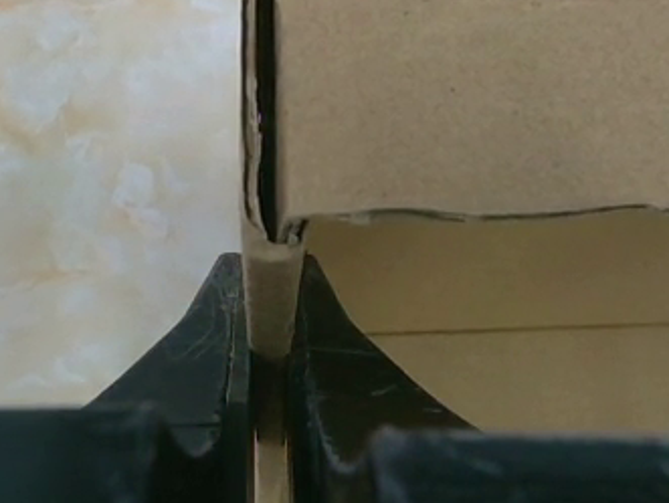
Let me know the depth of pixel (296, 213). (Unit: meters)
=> 0.073 m.
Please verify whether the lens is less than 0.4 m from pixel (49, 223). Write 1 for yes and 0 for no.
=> 1
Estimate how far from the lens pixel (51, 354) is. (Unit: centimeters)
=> Pixel (51, 354) sits about 24.8 cm away.
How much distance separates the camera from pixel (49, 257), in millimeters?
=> It's 257 mm away.
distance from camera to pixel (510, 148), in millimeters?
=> 77 mm or so.
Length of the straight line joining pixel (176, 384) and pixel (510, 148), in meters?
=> That's roughly 0.043 m.
